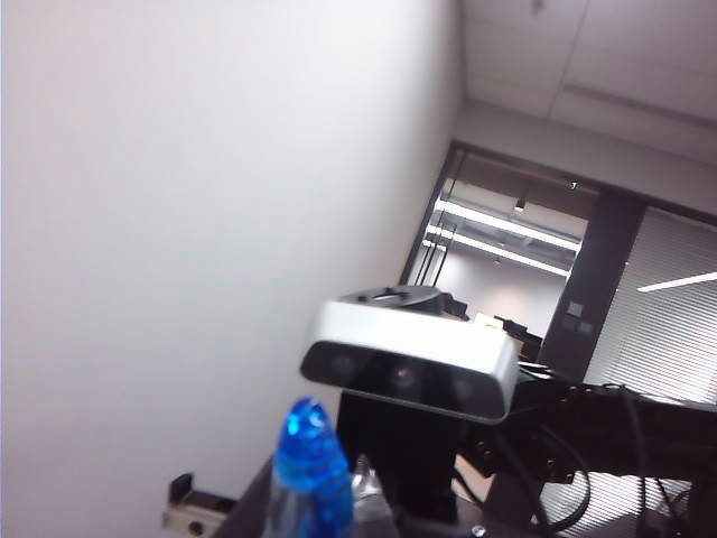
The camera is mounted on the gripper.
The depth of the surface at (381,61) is 1.20 m.
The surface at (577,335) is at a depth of 2.15 m.
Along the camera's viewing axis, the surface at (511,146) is 2.17 m out.
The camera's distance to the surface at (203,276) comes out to 0.88 m.
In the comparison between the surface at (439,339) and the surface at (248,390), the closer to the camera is the surface at (439,339).
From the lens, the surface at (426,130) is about 1.73 m away.
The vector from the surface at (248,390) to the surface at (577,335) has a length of 1.50 m.
